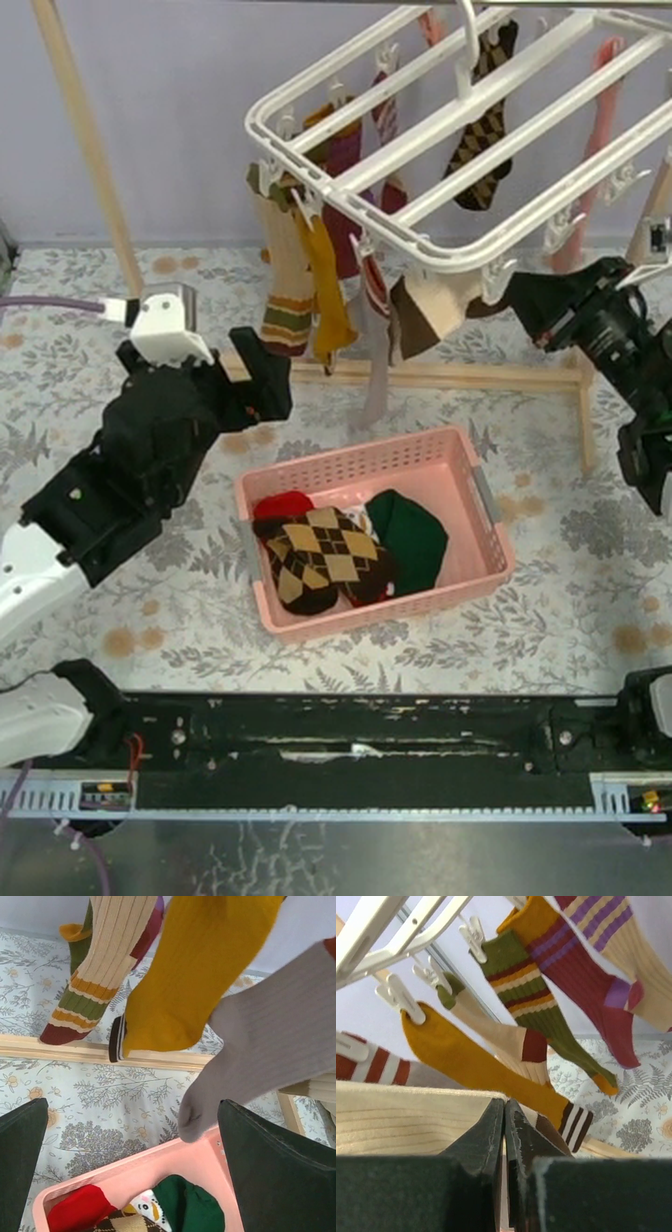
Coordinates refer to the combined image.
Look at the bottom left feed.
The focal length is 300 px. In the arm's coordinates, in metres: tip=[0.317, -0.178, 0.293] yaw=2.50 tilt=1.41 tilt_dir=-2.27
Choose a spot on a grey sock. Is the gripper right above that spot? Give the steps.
Grey sock: pixel (281, 1036)
Going straight down, the gripper lands at: (72, 1176)
Gap right in the image ≈ 0.110 m
Gap up in the image ≈ 0.068 m
Image right, in the arm's axes = (cos(yaw), sin(yaw)) = (cos(2.50), sin(2.50)) = (-0.801, 0.598)
Image up, in the arm's axes = (-sin(yaw), cos(yaw)) = (-0.598, -0.801)
Move = gap right × image right + gap up × image up = 0.110 × (-0.801, 0.598) + 0.068 × (-0.598, -0.801) = (-0.129, 0.011) m
Target = tip + move = (0.317, -0.178) + (-0.129, 0.011) = (0.188, -0.167) m
Distance to move = √((-0.129)² + 0.011²) = 0.129 m
Lined up (within 0.02 m)? 0.129 ≥ 0.02, so no
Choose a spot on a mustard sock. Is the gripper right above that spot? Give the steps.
Mustard sock: pixel (190, 972)
Going straight down, the gripper lands at: (72, 1176)
Gap right in the image ≈ 0.053 m
Gap up in the image ≈ 0.129 m
Image right, in the arm's axes = (cos(yaw), sin(yaw)) = (cos(2.50), sin(2.50)) = (-0.801, 0.598)
Image up, in the arm's axes = (-sin(yaw), cos(yaw)) = (-0.598, -0.801)
Move = gap right × image right + gap up × image up = 0.053 × (-0.801, 0.598) + 0.129 × (-0.598, -0.801) = (-0.120, -0.072) m
Target = tip + move = (0.317, -0.178) + (-0.120, -0.072) = (0.197, -0.250) m
Distance to move = √((-0.120)² + (-0.072)²) = 0.140 m
Lined up (within 0.02 m)? 0.140 ≥ 0.02, so no
